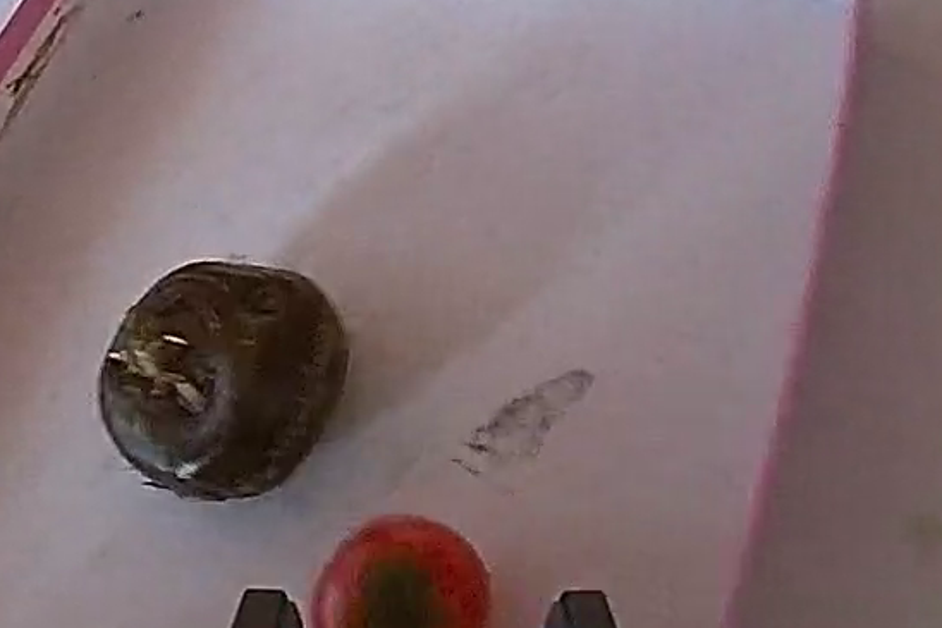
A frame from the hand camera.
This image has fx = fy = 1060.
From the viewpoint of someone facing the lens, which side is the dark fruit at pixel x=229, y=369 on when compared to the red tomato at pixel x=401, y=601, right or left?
Right
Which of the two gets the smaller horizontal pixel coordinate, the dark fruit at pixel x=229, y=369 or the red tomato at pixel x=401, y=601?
The dark fruit
